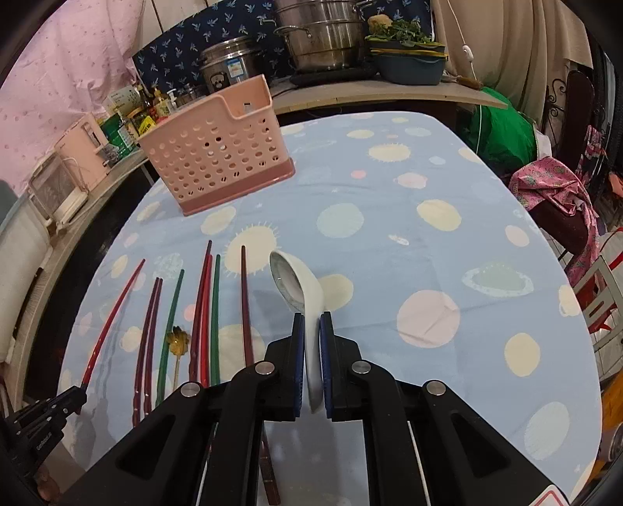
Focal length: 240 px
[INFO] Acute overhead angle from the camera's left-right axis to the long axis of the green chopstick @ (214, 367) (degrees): 79°
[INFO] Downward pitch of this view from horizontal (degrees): 47°
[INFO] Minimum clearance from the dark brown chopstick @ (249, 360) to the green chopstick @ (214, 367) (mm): 23mm
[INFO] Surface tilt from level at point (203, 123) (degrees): 90°
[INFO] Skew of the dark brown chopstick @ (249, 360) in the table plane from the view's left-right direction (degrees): 80°
